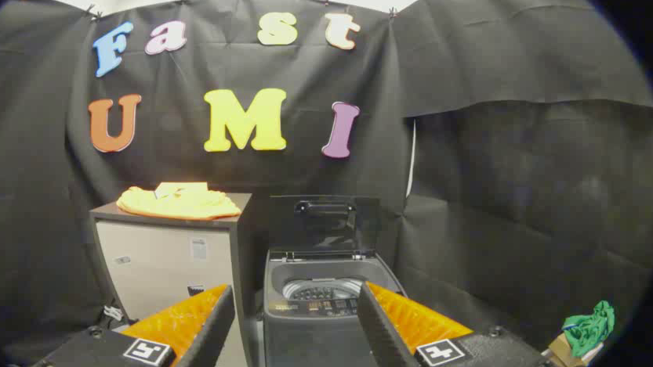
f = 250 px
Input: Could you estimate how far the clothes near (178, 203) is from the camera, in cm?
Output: About 51.6cm.
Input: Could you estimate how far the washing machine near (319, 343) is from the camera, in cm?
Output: About 47.7cm.
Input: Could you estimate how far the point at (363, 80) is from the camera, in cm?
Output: About 112.7cm.
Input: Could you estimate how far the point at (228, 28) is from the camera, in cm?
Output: About 90.6cm.
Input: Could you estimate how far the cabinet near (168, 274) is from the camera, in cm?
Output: About 49.4cm.
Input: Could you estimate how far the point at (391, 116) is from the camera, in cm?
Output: About 116.9cm.
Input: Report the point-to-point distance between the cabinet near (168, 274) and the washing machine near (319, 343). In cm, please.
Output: About 41.5cm.
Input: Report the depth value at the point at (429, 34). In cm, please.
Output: About 84.7cm.
